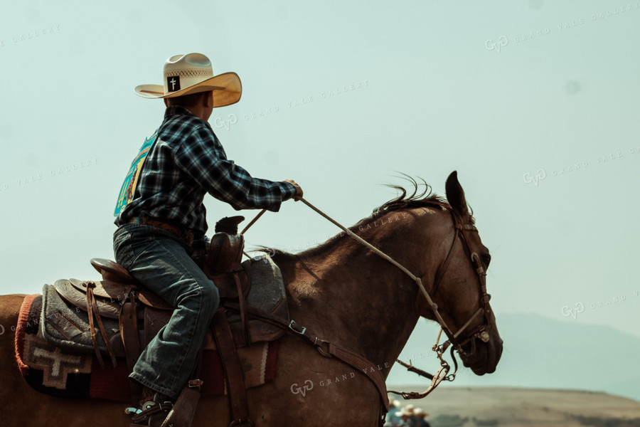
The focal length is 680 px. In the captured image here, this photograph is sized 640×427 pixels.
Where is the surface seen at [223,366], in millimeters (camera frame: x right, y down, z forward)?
(-716, 1138, 5078)

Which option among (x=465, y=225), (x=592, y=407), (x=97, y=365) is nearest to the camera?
(x=97, y=365)

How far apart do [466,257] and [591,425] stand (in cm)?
3066

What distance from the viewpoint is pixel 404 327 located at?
5965mm

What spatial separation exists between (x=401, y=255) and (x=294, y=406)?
1.70m

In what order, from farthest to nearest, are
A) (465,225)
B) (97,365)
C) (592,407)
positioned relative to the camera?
(592,407)
(465,225)
(97,365)

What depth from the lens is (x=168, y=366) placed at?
487cm

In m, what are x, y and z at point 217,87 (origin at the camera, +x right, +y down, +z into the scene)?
(-0.86, -1.06, 5.78)

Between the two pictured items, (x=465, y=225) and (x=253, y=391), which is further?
(x=465, y=225)

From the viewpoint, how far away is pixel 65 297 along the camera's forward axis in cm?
520

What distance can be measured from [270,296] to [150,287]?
93 centimetres

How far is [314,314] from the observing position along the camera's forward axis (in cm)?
551

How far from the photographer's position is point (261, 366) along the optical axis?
5133mm

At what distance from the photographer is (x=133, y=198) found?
17.5 feet

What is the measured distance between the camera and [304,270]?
581 centimetres

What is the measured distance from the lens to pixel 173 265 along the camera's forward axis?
16.9ft

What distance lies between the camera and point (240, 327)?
522 centimetres

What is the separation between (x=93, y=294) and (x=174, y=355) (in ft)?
2.84

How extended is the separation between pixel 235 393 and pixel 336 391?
0.77m

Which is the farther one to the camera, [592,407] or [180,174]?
[592,407]

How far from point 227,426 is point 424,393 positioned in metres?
2.13

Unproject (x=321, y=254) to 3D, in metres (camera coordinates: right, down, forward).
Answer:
(0.02, 0.36, 6.00)

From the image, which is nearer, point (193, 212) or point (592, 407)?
point (193, 212)
